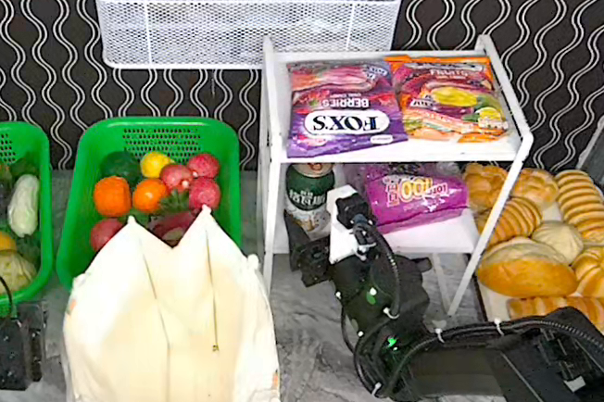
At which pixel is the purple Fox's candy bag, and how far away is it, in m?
(330, 106), 0.795 m
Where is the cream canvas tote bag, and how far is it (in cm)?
(169, 358), 98.9 cm
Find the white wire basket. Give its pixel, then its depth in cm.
(147, 8), 86.6 cm
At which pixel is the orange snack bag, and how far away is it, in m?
(457, 100), 0.800 m
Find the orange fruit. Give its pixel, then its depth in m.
(113, 196), 1.128 m
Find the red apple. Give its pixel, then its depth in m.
(203, 191), 1.140 m
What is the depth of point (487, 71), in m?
0.85
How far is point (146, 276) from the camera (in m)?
0.87
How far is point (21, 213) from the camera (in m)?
1.11
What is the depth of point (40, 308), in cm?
57.8
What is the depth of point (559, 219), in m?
1.15
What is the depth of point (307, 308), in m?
1.05
